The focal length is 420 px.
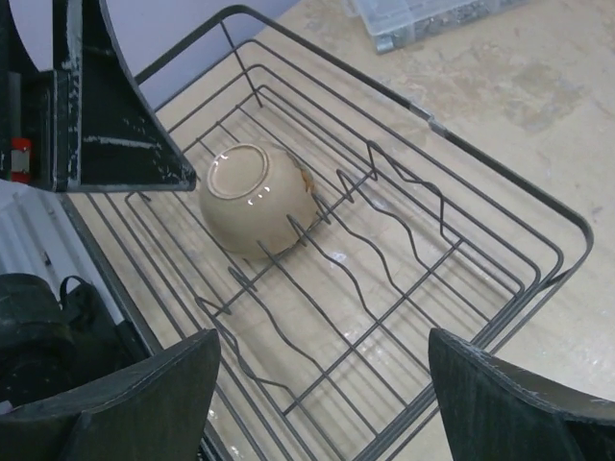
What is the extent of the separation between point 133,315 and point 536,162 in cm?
42.8

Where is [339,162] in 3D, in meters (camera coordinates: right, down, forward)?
(0.035, -0.073, 0.450)

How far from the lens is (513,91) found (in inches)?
16.95

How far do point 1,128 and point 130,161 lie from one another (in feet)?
0.17

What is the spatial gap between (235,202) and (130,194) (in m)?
0.20

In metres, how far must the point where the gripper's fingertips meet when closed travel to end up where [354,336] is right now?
0.23

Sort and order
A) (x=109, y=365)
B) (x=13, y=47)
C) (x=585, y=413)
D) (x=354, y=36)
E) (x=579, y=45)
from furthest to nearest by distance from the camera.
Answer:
(x=354, y=36), (x=579, y=45), (x=109, y=365), (x=13, y=47), (x=585, y=413)

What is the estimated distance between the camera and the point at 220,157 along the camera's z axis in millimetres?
388

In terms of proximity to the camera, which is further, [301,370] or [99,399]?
[301,370]

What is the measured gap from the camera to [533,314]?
0.32 m

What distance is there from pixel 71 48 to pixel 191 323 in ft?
0.94

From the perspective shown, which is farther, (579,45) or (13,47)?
(579,45)

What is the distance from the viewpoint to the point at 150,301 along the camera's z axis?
439mm

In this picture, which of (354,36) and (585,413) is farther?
(354,36)

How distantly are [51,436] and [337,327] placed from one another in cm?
32.3

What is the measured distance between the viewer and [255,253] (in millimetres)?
389

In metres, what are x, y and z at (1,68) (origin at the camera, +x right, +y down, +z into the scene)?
(-0.130, -0.069, 0.183)

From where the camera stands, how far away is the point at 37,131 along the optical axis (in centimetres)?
19.1

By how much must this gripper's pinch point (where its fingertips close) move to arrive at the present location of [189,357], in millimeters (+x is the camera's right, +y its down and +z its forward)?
(-36, -4, -32)

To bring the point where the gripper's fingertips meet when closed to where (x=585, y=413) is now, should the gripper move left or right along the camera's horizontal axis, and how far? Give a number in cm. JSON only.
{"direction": "right", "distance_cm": 3.9}

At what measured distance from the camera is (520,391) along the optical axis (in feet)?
0.26

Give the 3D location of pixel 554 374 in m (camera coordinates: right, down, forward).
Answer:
(0.188, 0.109, 0.304)

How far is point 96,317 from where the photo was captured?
1.437ft

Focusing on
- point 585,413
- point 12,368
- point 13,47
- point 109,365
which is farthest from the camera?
point 109,365

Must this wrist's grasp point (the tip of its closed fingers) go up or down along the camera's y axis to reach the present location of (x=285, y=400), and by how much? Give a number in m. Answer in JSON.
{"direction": "down", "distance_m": 0.107}

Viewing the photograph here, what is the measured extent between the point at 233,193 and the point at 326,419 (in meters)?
0.20

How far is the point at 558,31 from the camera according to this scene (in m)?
0.45
